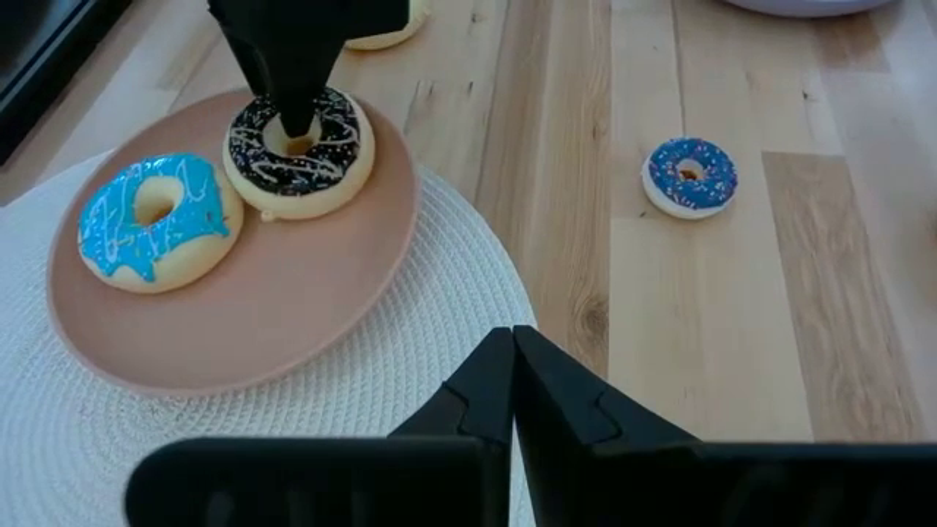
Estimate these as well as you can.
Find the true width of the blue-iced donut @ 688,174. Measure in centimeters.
~4.8 centimeters
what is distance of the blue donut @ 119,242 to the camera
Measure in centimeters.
~23.1 centimeters
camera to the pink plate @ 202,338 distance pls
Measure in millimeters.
~231 millimeters
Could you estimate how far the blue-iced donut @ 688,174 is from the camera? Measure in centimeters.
~25.4 centimeters
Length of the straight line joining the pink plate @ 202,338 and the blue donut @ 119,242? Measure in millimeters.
~63 millimeters
